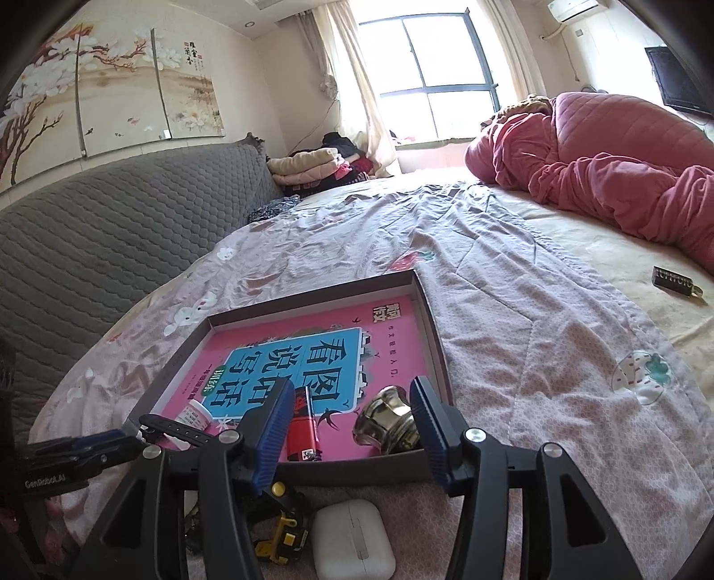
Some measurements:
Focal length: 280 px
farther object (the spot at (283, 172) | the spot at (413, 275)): the spot at (283, 172)
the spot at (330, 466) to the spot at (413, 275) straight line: 23.6 cm
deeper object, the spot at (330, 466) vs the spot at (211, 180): the spot at (211, 180)
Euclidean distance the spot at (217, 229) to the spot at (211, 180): 28.7 cm
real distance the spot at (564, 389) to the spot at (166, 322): 62.6 cm
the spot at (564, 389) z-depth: 16.1 cm
